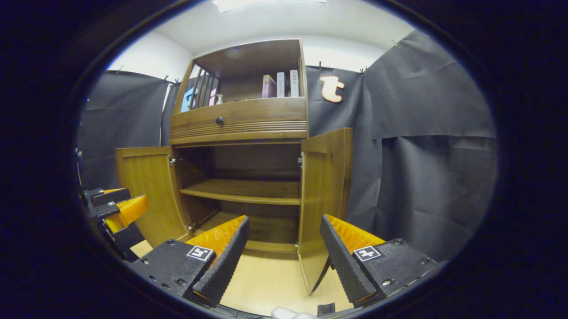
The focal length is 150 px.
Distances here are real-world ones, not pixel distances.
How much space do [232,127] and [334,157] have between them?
368 millimetres

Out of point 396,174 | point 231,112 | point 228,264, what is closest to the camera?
point 228,264

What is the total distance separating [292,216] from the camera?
2.703 feet

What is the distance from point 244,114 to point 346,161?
1.257 feet

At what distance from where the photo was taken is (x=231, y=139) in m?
0.427

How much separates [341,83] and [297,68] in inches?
17.83

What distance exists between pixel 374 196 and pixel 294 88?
1.018 meters

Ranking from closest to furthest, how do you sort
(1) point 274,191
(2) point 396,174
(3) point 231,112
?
(3) point 231,112
(1) point 274,191
(2) point 396,174

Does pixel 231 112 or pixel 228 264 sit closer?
pixel 228 264

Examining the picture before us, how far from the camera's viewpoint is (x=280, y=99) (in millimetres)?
406

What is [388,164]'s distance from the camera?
79.6 cm

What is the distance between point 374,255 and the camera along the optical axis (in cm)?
5.6

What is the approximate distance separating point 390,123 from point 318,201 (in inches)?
33.95

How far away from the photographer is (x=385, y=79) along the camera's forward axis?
0.633 m

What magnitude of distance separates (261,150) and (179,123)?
1.596 feet

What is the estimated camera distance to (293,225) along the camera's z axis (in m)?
0.718

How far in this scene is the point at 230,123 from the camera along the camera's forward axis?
0.427 metres

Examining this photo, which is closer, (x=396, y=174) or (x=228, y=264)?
(x=228, y=264)

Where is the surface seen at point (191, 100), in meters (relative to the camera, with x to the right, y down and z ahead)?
(-0.512, -0.385, 0.564)

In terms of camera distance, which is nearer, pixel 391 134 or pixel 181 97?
pixel 181 97

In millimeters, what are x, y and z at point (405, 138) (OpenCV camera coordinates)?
(697, -159, 588)

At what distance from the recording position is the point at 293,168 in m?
0.806

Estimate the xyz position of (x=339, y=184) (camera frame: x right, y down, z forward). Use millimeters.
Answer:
(65, 29, 160)
